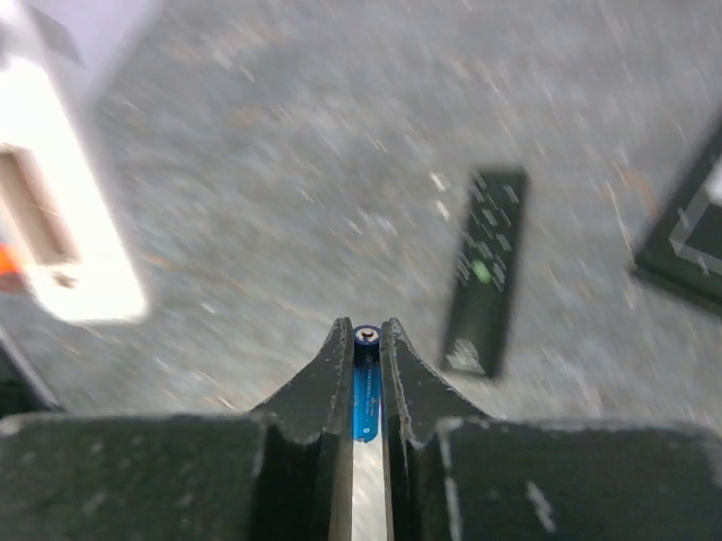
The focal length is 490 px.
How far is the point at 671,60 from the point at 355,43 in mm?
268

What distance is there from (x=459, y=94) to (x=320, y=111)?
0.431 ft

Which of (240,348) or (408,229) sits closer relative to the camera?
(408,229)

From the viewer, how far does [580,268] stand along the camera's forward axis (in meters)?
0.315

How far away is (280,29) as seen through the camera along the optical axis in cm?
51.7

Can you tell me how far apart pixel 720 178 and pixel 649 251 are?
5.7cm

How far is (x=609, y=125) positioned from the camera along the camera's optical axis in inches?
13.28

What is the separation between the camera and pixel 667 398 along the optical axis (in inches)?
10.74

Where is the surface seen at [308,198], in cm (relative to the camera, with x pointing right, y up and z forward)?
(-4.5, 6.3, 42.8)

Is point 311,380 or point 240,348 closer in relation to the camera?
point 311,380

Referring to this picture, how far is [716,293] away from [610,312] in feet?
0.201

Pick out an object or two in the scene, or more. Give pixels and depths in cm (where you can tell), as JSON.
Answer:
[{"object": "blue battery", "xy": [367, 389]}, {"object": "white remote", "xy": [38, 215], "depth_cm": 17.8}]

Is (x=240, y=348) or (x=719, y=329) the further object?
(x=240, y=348)

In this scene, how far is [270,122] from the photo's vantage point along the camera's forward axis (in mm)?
479

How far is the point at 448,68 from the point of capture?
16.16 inches

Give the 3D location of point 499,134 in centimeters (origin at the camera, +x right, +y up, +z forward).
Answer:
(10.6, 10.4, 37.1)

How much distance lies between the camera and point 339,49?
0.472m

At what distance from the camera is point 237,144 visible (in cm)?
48.7
